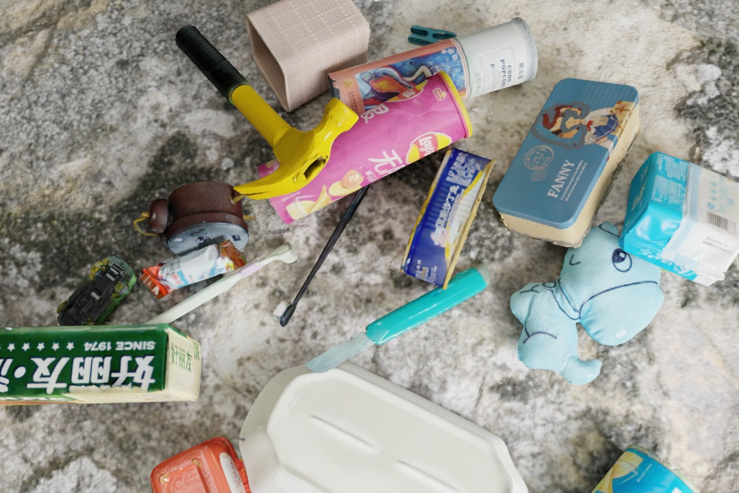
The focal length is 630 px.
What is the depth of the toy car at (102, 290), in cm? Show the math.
Edge pixels: (120, 258), (62, 325)
Physical size parallel to the image plane ≈ 9.2 cm
Apparent size = √((120 - 62)² + (325 - 258)²) = 89 px
Distance = focal length × physical size / apparent size = 630 × 9.2 / 89 = 65.1 cm
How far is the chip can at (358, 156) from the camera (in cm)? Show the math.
Edge pixels: (268, 199), (463, 104)
Physical size parallel to the image plane ≈ 22.1 cm
Apparent size = √((463 - 268)² + (199 - 104)²) = 217 px
Distance = focal length × physical size / apparent size = 630 × 22.1 / 217 = 64.2 cm
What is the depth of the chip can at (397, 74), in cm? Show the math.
Edge pixels: (343, 102), (536, 45)
Physical size parallel to the image plane ≈ 21.8 cm
Apparent size = √((536 - 343)² + (102 - 45)²) = 201 px
Distance = focal length × physical size / apparent size = 630 × 21.8 / 201 = 68.3 cm
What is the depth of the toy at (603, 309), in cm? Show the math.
Edge pixels: (636, 256), (527, 367)
Physical size parallel to the image plane ≈ 15.0 cm
Apparent size = √((636 - 527)² + (367 - 256)²) = 156 px
Distance = focal length × physical size / apparent size = 630 × 15.0 / 156 = 60.6 cm
